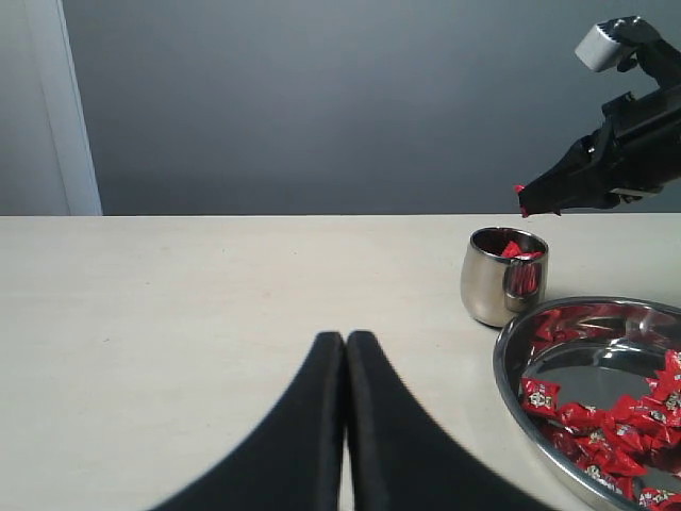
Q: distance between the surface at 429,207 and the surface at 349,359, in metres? 0.921 m or so.
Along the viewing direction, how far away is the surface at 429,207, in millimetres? Estimated at 1004 mm.
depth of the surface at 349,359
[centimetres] About 10.2 cm from the camera.
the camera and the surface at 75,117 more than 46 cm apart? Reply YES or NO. YES
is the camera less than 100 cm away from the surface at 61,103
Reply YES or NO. YES
